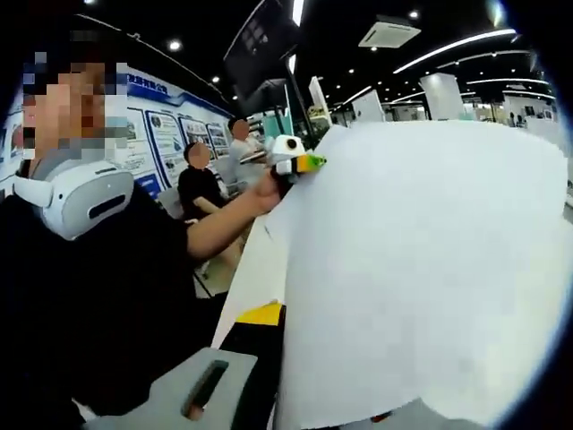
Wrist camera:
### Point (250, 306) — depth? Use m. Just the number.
0.17

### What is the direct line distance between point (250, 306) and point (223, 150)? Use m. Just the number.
4.17

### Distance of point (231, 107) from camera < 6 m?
Yes

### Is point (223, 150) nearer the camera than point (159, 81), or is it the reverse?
point (159, 81)

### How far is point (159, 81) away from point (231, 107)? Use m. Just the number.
3.11

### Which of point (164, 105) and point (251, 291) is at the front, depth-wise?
point (251, 291)

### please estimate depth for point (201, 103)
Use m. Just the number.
3.06

